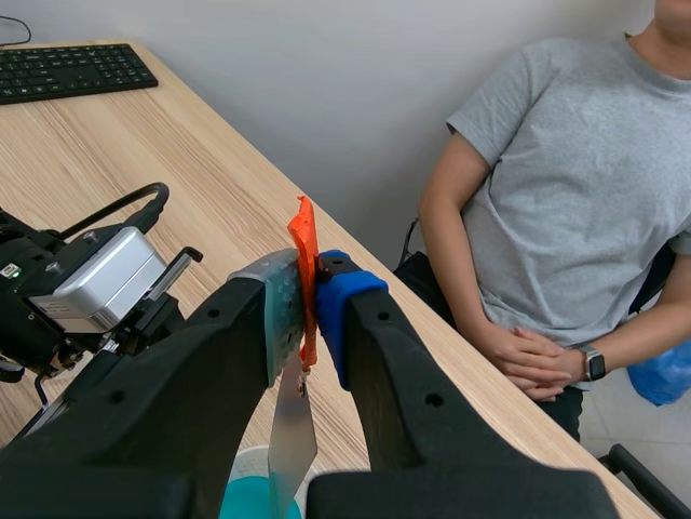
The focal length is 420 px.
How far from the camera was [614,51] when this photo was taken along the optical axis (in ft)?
2.269

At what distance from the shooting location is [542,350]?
0.691 meters

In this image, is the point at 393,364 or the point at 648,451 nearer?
the point at 393,364

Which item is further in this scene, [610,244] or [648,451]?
[648,451]

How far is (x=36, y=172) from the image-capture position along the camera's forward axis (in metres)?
0.517

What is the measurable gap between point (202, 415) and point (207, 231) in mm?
486

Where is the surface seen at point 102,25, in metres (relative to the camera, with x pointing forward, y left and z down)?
(0.756, 0.452, -0.420)

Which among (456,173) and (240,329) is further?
(456,173)

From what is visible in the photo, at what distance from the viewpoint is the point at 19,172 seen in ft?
1.672

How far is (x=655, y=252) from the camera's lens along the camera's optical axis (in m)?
0.746

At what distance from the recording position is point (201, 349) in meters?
0.076

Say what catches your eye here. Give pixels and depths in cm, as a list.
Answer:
- orange tag (302, 243): 11.8 cm

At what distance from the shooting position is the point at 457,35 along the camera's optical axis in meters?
0.802

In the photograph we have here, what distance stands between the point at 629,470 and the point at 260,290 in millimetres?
1238

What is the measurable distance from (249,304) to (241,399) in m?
0.022

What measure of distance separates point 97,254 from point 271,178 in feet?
1.596

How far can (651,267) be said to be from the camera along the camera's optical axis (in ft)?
2.616

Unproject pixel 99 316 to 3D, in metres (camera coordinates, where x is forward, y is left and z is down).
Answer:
(0.166, 0.100, 0.023)
